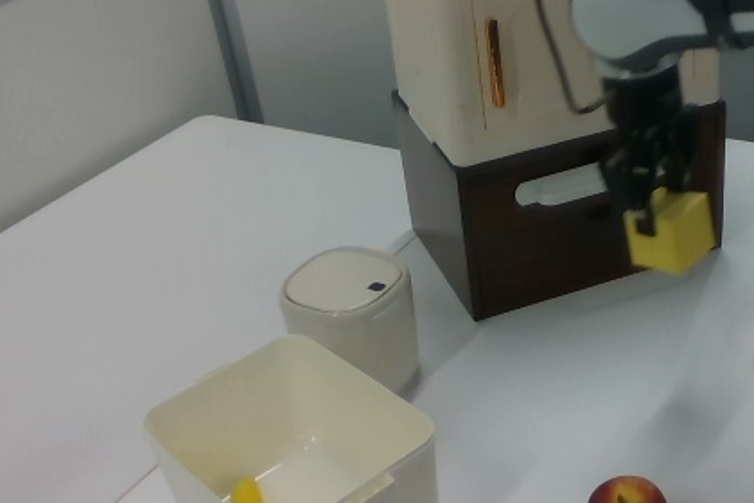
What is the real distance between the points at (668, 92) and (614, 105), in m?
0.05
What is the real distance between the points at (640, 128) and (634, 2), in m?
0.23
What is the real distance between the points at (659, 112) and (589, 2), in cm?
20.1
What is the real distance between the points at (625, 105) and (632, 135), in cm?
3.2
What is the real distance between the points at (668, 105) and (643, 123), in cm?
2.8
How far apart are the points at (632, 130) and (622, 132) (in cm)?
1.3
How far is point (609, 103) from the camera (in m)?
1.04
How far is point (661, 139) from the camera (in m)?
1.07
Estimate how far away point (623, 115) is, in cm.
102.7
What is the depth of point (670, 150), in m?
1.08
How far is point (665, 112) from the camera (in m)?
1.02
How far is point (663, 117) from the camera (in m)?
1.02
